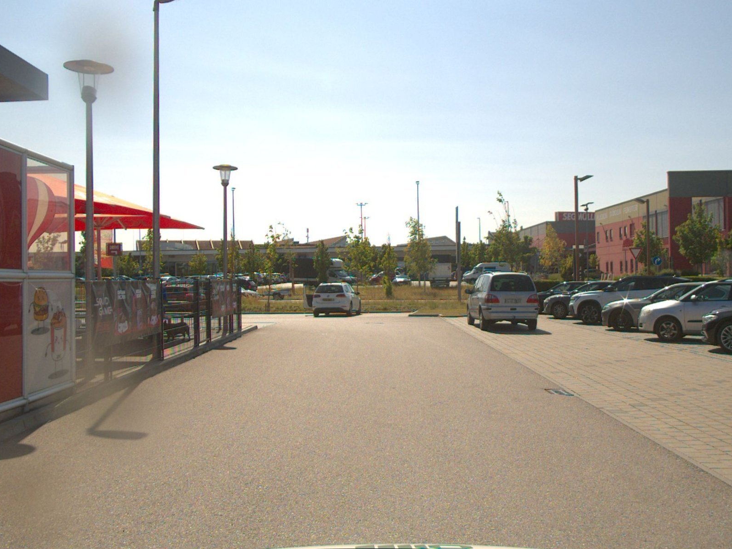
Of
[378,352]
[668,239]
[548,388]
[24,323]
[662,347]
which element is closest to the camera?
[24,323]

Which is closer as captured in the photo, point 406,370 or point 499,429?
point 499,429

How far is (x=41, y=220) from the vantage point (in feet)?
28.3

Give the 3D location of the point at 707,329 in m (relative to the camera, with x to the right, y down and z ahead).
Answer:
(7.38, 1.12, 15.88)

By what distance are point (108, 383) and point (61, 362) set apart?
4.20ft

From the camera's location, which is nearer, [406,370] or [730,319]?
[406,370]

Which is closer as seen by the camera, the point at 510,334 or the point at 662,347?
the point at 662,347

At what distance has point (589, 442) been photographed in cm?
696

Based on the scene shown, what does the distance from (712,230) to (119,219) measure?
6542 cm

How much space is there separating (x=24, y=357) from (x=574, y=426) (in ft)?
18.6

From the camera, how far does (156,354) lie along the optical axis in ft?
40.6

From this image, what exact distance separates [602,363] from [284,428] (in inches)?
324

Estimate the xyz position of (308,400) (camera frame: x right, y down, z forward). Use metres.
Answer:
(-0.70, 1.46, 8.98)

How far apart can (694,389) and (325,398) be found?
5288mm

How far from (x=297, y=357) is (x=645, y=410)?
6841mm

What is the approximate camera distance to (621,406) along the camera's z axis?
9.12 m

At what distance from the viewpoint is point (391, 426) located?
24.7ft

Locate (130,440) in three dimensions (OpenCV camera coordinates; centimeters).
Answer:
(-214, 144, 675)

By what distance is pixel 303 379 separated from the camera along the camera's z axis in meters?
10.8

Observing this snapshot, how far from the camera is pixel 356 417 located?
7.97 m

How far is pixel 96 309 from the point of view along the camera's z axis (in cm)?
909

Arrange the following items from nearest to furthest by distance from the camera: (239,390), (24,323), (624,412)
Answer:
(24,323) < (624,412) < (239,390)

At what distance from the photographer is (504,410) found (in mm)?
8817
